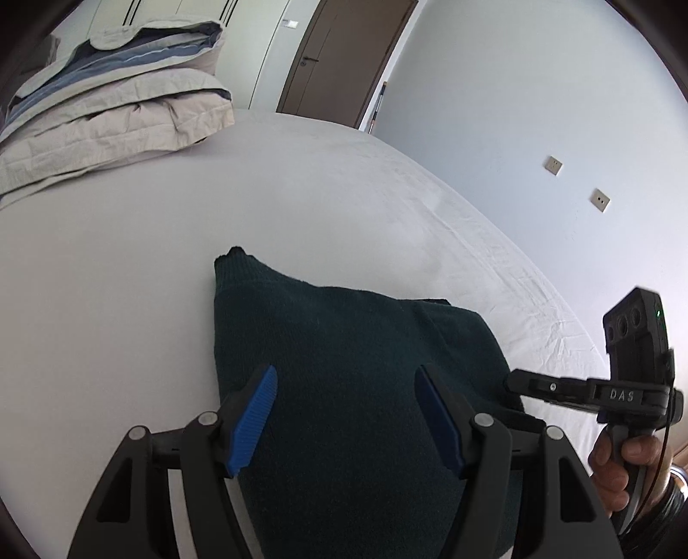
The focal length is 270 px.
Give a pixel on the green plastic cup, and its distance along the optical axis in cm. not in this picture
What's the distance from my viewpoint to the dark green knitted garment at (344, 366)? about 15.8 cm
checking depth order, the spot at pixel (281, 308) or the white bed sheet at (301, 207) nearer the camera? the spot at pixel (281, 308)
